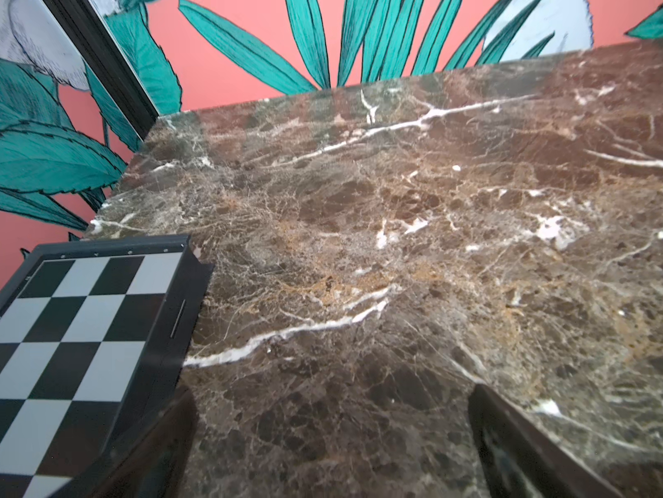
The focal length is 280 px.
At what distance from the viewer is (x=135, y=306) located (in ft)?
0.55

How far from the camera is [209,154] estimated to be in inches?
12.44

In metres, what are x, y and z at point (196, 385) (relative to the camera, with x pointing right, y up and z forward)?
(-0.083, -0.078, 0.172)

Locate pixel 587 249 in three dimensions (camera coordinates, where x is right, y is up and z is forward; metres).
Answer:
(0.168, 0.000, 0.184)

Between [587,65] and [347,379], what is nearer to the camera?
[347,379]

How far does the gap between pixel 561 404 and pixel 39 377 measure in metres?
0.27

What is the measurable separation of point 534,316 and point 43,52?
19.79 inches

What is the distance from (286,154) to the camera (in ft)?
0.96

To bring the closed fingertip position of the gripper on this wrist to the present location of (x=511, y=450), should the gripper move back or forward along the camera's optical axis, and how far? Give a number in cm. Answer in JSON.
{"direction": "back", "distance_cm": 2.0}

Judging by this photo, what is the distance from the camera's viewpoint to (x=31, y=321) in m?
0.17

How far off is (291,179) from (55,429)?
0.22m

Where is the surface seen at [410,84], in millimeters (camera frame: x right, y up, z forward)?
(96, 188, 336)

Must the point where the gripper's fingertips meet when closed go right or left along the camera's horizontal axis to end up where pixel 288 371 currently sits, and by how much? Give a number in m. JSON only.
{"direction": "left", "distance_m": 0.025}

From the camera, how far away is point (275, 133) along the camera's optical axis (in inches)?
12.59

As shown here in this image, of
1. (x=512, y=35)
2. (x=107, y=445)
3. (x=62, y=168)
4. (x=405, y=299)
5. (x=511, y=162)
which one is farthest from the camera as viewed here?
(x=512, y=35)

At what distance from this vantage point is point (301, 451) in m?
0.15

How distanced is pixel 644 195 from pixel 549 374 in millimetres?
157

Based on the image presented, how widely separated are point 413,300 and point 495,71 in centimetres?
30.1

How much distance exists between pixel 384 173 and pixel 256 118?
0.19 meters

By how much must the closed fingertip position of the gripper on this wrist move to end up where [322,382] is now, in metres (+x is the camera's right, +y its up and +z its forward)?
(-0.005, -0.023, 0.066)

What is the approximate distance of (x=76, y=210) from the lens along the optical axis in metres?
0.30

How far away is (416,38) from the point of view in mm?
346

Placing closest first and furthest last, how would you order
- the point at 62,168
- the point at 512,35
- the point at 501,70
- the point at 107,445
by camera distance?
1. the point at 107,445
2. the point at 62,168
3. the point at 501,70
4. the point at 512,35

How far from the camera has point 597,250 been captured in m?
0.18

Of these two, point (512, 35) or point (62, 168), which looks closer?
point (62, 168)

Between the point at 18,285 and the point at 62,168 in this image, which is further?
the point at 62,168

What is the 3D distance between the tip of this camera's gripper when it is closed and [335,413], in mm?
67
